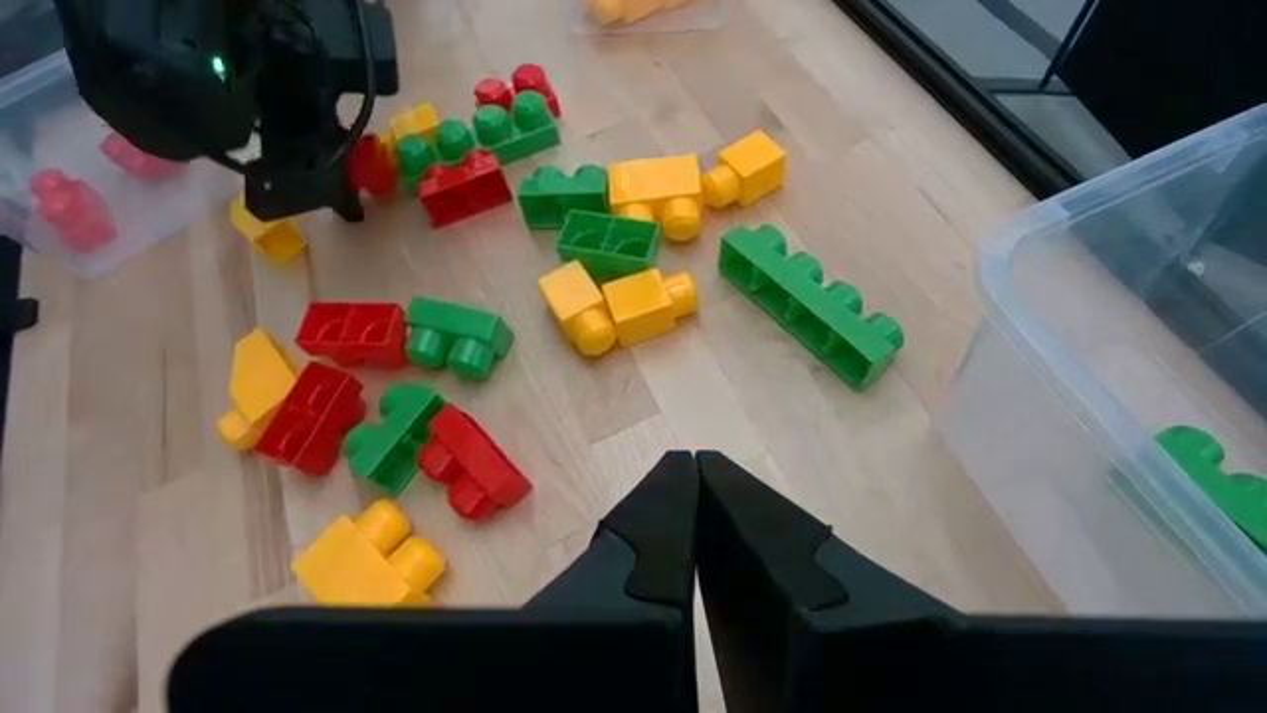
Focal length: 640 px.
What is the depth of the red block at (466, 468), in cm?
38.2
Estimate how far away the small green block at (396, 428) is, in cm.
36.4
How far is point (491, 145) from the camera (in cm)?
49.9
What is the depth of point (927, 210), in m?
0.442
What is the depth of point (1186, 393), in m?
0.358
